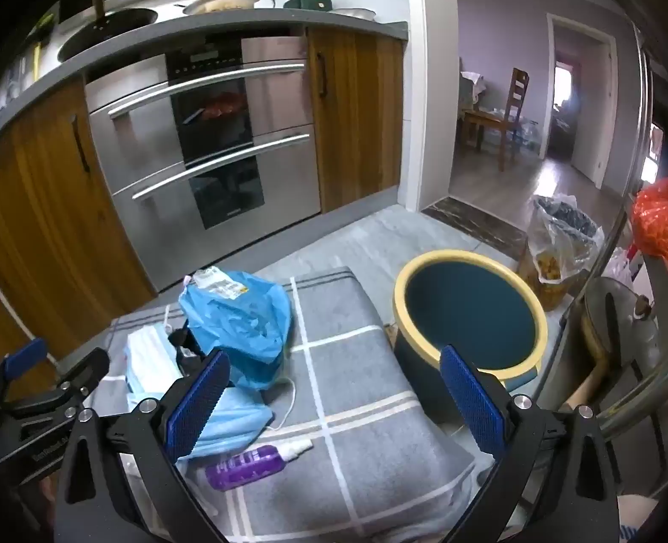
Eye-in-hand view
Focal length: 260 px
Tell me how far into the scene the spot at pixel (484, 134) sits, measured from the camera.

About 2305mm.

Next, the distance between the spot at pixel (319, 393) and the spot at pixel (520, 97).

About 2335mm.

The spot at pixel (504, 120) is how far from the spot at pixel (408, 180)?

About 1270mm.

